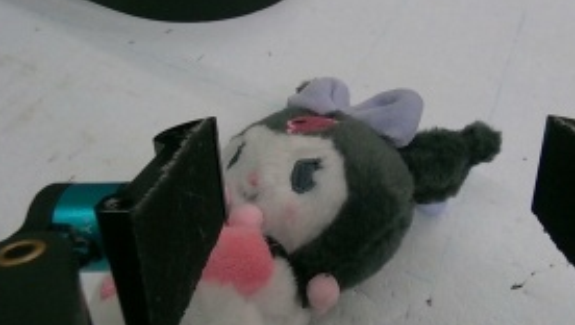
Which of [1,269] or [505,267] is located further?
[505,267]

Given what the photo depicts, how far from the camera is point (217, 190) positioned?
10.4 centimetres

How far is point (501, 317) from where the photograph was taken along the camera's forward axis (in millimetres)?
154

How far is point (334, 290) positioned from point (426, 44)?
17.3 centimetres

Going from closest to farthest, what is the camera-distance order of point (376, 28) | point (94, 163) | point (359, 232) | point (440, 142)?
point (359, 232) < point (440, 142) < point (94, 163) < point (376, 28)

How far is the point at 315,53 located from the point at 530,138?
0.118m

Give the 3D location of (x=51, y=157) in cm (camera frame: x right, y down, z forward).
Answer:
(-9.7, -0.2, 20.1)

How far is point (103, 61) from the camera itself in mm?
238

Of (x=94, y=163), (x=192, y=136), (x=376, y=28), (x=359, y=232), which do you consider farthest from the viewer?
(x=376, y=28)

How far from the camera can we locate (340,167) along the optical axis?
0.128 metres

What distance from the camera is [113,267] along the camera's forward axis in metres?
0.075

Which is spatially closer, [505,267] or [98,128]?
[505,267]

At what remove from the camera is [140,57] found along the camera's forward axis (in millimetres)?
240

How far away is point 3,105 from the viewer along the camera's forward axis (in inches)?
8.63

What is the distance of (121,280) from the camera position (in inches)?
2.95

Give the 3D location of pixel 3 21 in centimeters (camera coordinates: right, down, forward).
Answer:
(-14.7, -7.4, 25.7)

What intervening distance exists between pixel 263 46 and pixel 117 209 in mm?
187

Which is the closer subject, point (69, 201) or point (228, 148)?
point (69, 201)

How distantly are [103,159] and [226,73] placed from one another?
7.1cm

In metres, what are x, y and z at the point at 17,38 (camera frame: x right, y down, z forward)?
(-0.135, -0.063, 0.248)

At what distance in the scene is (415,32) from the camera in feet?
0.843

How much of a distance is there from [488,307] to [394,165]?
6.8 cm

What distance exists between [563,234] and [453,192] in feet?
0.176
